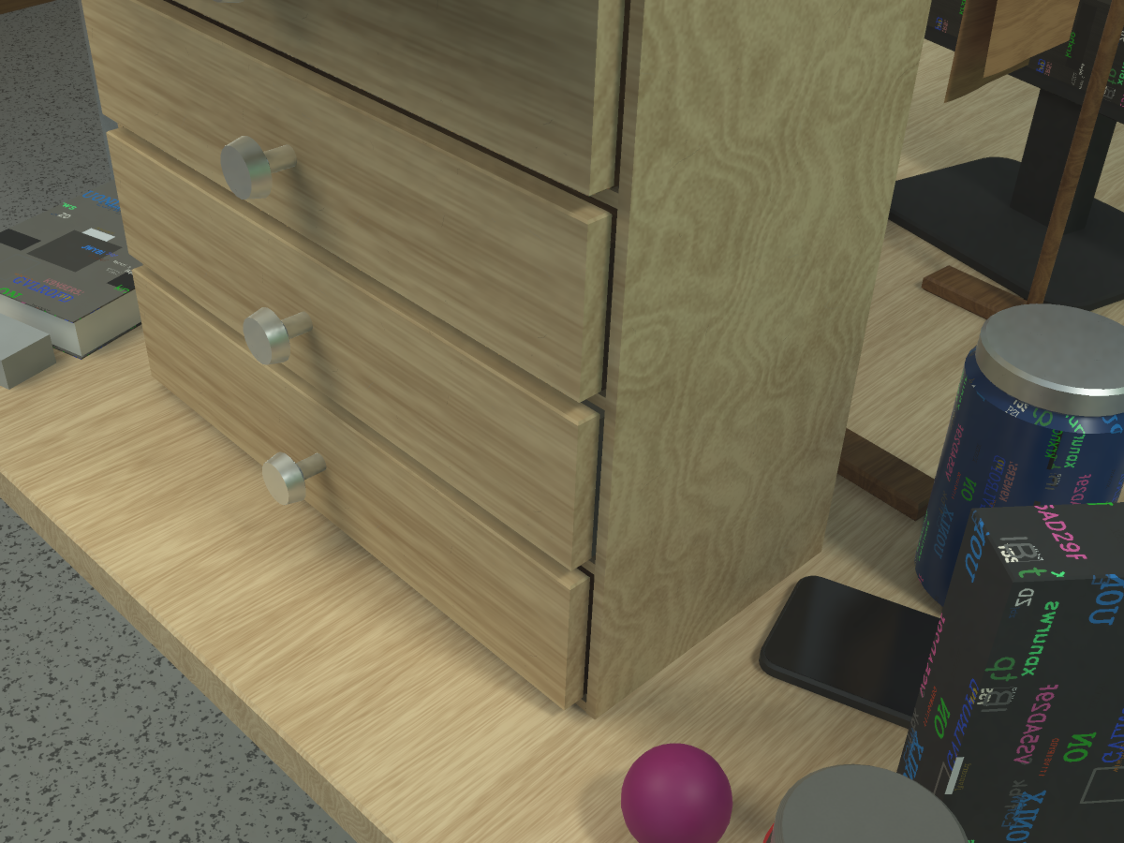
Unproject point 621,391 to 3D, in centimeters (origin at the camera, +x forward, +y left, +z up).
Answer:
(48.2, -2.3, 1.1)

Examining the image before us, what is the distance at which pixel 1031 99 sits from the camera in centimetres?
124.8

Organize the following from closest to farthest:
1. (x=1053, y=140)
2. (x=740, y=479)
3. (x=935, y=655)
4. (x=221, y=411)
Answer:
1. (x=935, y=655)
2. (x=740, y=479)
3. (x=221, y=411)
4. (x=1053, y=140)

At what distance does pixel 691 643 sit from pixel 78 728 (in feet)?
3.110

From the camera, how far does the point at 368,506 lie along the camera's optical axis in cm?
64.4

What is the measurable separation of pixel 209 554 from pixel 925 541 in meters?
0.374

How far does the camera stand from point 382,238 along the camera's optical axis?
536 millimetres

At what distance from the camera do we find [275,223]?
61.4cm

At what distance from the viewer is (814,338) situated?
0.573 meters

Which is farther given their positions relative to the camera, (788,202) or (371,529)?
(371,529)

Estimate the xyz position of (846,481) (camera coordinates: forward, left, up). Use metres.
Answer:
(0.739, -0.166, -0.035)

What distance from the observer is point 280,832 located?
1247mm

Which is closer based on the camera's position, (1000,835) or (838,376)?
(1000,835)

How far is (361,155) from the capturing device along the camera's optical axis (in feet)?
1.716

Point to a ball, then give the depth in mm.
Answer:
(676, 796), 502 mm

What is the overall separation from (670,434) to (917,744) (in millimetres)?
154

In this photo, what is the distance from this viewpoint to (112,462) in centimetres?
73.2

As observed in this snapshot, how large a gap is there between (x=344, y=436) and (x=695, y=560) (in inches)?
7.30
